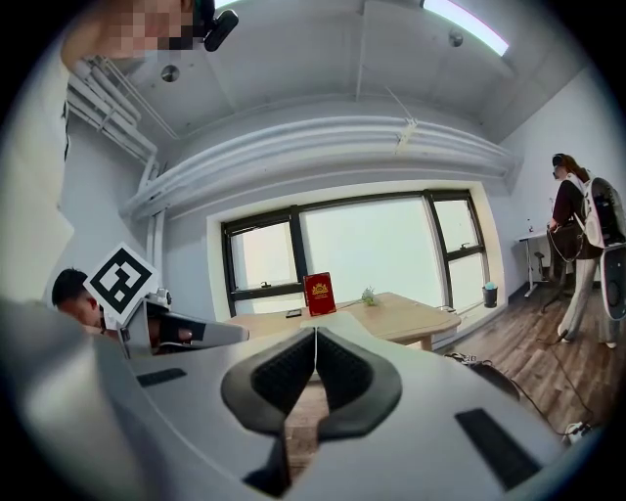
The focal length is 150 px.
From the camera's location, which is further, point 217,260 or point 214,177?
point 217,260

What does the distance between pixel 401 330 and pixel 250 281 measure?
5.047 feet

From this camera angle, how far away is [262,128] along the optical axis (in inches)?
33.84

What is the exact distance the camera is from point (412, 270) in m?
1.536

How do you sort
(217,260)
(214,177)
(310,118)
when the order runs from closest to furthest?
(310,118) < (214,177) < (217,260)

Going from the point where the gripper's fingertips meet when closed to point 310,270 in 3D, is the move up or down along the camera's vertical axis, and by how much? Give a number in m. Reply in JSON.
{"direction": "down", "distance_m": 0.127}

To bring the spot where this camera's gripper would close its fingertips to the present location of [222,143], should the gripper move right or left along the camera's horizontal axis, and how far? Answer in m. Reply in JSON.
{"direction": "left", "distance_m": 0.701}

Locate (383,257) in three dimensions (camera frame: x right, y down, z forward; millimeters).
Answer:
(784, 44, 1565)

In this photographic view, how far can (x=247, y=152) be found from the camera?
979mm

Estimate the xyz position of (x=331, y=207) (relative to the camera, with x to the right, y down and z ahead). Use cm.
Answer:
(19.4, -52.5, 163.3)

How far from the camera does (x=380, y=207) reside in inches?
63.39

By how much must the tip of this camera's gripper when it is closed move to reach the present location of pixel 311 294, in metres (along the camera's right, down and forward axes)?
(-0.010, 0.211, 0.841)

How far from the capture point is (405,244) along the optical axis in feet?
5.138

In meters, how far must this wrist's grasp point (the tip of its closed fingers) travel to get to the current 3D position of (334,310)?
0.899

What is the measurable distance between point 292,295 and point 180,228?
155.5 cm

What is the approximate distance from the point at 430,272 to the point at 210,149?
2564 mm

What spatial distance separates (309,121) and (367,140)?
0.511 m

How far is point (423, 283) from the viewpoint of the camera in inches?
59.67

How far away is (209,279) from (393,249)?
1.996 meters

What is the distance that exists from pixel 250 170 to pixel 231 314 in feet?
4.996

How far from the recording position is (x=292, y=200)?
1451 mm

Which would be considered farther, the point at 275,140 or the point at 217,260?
the point at 217,260

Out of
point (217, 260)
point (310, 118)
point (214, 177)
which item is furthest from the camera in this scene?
point (217, 260)

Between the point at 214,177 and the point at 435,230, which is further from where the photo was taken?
the point at 435,230

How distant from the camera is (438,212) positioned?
154.7cm

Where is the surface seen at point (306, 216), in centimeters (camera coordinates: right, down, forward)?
(-8.4, -42.2, 164.1)

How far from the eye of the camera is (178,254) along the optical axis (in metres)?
1.345
